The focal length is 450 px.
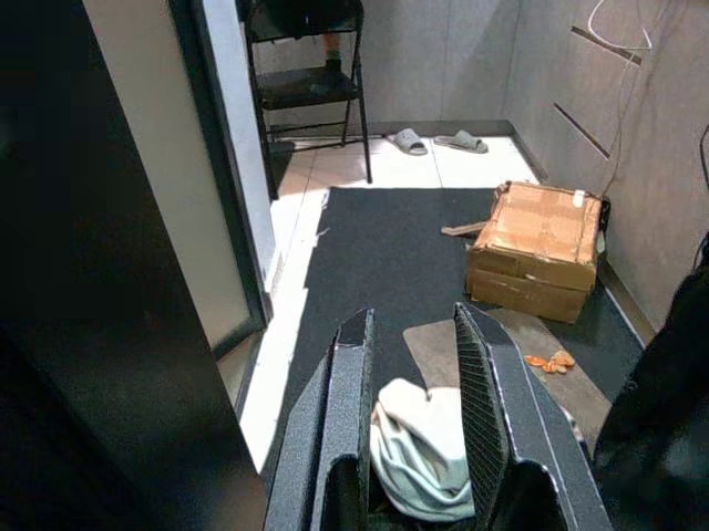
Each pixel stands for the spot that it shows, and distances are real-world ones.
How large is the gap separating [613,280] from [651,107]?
0.44 metres

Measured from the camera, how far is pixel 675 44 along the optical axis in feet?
3.12

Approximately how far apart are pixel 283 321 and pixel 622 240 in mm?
899

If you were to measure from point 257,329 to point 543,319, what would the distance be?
2.407 ft

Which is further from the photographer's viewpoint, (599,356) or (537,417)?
(599,356)

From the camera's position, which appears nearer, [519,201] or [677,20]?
[677,20]

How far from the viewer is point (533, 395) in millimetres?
76

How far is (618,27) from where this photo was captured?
1.15m

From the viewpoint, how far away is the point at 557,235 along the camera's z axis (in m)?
1.13

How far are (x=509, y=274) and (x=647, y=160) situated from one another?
1.337 feet

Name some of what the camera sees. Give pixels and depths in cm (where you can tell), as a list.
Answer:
- cardboard box (536,249): 109.4 cm
- dark door panel (123,277)
- grey garment (421,454): 36.1 cm

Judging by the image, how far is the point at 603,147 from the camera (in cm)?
124.0

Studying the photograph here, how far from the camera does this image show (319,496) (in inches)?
2.53

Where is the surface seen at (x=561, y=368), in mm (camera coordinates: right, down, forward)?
(462, 238, 1039)

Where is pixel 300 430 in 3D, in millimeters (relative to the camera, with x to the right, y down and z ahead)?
(-10, 27, 74)

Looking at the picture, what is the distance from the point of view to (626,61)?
1121mm

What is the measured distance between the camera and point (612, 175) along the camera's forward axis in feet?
3.93
